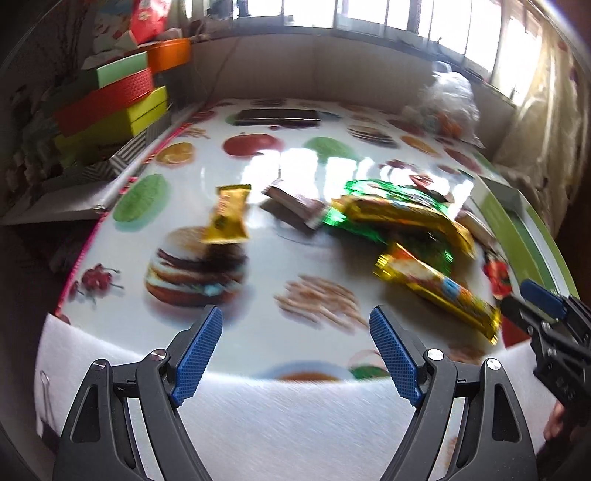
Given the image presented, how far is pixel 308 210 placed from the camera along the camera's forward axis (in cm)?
20.5

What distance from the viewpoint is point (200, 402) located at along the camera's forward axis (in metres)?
0.113

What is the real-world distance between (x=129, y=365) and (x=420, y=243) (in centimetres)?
22.3

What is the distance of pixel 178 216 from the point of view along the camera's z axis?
21.5 centimetres

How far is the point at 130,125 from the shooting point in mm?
282

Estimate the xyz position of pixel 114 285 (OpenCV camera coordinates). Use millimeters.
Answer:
(-165, 33, 160)

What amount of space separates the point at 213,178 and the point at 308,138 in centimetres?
17.5

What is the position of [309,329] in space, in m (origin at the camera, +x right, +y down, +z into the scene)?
(0.011, 0.057, 0.152)

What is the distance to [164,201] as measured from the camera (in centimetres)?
22.9

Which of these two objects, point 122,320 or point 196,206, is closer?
point 122,320

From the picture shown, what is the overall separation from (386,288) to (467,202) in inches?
9.05

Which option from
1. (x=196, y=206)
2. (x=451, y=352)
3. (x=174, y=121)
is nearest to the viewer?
(x=451, y=352)

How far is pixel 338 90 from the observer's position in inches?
20.11

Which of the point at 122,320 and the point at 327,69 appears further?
the point at 327,69

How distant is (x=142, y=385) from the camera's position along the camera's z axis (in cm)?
5.1

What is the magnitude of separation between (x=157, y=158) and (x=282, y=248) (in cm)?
26.8

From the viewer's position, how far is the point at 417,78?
447mm

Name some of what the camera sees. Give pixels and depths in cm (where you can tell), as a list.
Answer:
- long gold bar (439, 289): 15.0 cm
- fruit-and-food printed cloth (184, 289): 16.6 cm
- small gold packet (227, 214): 19.1 cm
- clear plastic bag (447, 103)
